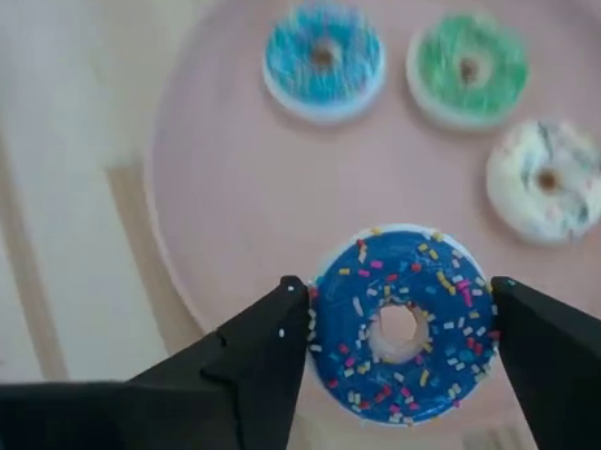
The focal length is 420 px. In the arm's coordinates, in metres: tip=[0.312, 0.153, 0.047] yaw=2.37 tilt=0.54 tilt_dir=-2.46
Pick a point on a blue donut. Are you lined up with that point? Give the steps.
Blue donut: pixel (408, 269)
Going straight down, the gripper lands at: (400, 293)
Offset right in the image ~ 0.000 m
Offset up in the image ~ 0.006 m
Image right, in the arm's axes = (cos(yaw), sin(yaw)) = (cos(2.37), sin(2.37)) = (-0.717, 0.697)
Image up, in the arm's axes = (-sin(yaw), cos(yaw)) = (-0.697, -0.717)
Move = offset right * image right + offset up * image up = 0.000 * (-0.717, 0.697) + 0.006 * (-0.697, -0.717) = (-0.004, -0.004) m
New position = tip + move = (0.312, 0.153) + (-0.004, -0.004) = (0.308, 0.149) m
Distance to move = sqrt((-0.004)**2 + (-0.004)**2) = 0.006 m
Lined up (within 0.02 m)? 0.006 < 0.02, so yes
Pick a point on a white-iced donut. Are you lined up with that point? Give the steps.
White-iced donut: pixel (549, 178)
Going straight down, the gripper lands at: (400, 293)
Offset right in the image ~ 0.064 m
Offset up in the image ~ 0.044 m
Image right, in the arm's axes = (cos(yaw), sin(yaw)) = (cos(2.37), sin(2.37)) = (-0.717, 0.697)
Image up, in the arm's axes = (-sin(yaw), cos(yaw)) = (-0.697, -0.717)
Move = offset right * image right + offset up * image up = 0.064 * (-0.717, 0.697) + 0.044 * (-0.697, -0.717) = (-0.077, 0.013) m
New position = tip + move = (0.312, 0.153) + (-0.077, 0.013) = (0.235, 0.166) m
Distance to move = sqrt((-0.077)**2 + 0.013**2) = 0.078 m
Lined up (within 0.02 m)? 0.078 >= 0.02, so no
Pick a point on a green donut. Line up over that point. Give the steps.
Green donut: pixel (471, 66)
Going straight down, the gripper lands at: (400, 293)
Offset right in the image ~ 0.037 m
Offset up in the image ~ 0.091 m
Image right, in the arm's axes = (cos(yaw), sin(yaw)) = (cos(2.37), sin(2.37)) = (-0.717, 0.697)
Image up, in the arm's axes = (-sin(yaw), cos(yaw)) = (-0.697, -0.717)
Move = offset right * image right + offset up * image up = 0.037 * (-0.717, 0.697) + 0.091 * (-0.697, -0.717) = (-0.090, -0.039) m
New position = tip + move = (0.312, 0.153) + (-0.090, -0.039) = (0.222, 0.114) m
Distance to move = sqrt((-0.090)**2 + (-0.039)**2) = 0.098 m
Lined up already (within 0.02 m)? 0.098 >= 0.02, so no
